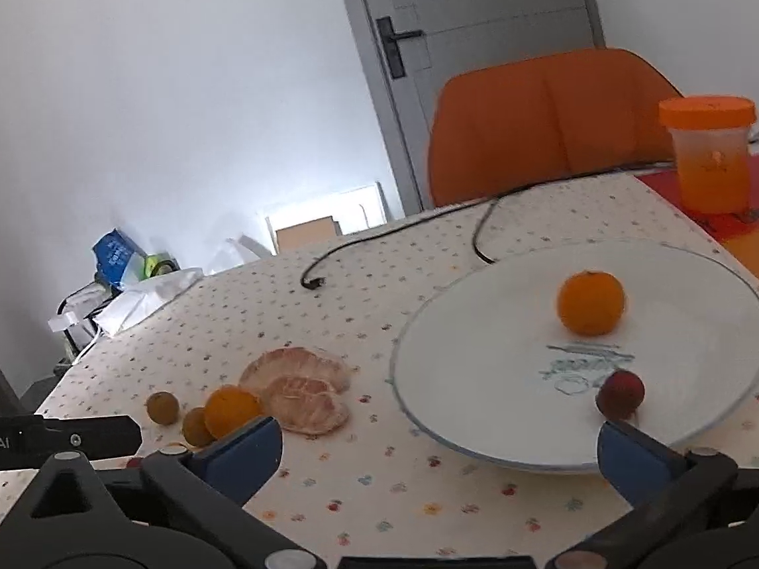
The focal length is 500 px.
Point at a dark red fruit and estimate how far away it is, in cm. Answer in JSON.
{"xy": [620, 395], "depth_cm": 22.0}
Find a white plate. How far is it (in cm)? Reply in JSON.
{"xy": [487, 368], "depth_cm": 29.1}
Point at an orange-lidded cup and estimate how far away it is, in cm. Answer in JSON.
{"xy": [708, 129], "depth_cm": 38.0}
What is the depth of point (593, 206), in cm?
50.4
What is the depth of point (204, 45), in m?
1.519
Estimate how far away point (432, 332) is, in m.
0.298
